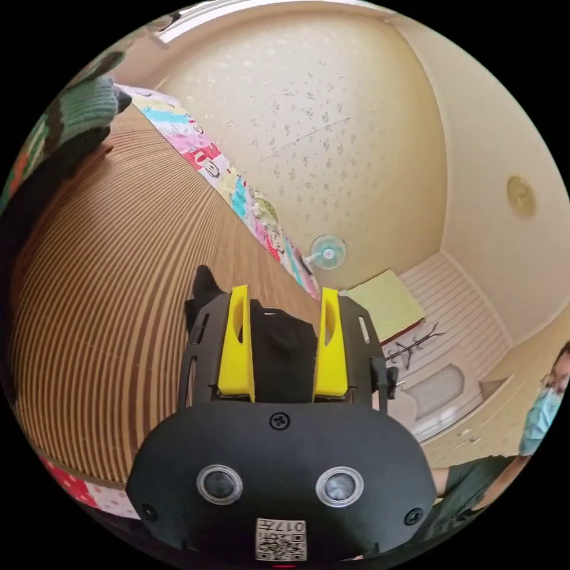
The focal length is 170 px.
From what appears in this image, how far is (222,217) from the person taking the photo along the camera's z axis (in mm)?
652

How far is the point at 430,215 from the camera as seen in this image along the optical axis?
2138 mm

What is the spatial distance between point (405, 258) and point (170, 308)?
3.747 meters

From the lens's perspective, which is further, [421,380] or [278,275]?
[421,380]

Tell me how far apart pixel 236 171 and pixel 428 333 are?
12.240 ft

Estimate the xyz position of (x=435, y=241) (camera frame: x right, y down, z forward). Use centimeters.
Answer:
(312.7, -103.1, 263.0)

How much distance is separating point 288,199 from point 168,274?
1809 millimetres

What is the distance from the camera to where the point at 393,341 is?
2.539 m

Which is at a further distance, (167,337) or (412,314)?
(412,314)

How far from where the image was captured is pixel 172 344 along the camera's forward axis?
0.228 m

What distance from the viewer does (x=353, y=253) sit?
256.9cm

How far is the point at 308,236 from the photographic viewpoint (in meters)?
2.186

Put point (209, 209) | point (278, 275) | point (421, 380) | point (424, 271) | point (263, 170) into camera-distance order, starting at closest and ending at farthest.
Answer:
point (209, 209) → point (278, 275) → point (263, 170) → point (421, 380) → point (424, 271)

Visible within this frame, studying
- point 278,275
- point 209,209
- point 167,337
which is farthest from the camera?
point 278,275

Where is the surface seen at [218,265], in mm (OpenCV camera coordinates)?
(-208, -73, 465)

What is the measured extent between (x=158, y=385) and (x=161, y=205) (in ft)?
1.354

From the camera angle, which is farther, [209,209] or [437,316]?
[437,316]

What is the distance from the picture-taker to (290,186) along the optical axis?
5.414ft

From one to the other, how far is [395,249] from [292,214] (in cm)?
207.5

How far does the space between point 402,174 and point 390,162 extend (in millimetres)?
299

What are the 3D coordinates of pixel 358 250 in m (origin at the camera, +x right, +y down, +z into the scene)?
(1.153, -0.648, 2.552)

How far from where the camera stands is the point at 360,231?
2.268 metres

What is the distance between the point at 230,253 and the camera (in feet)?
1.892
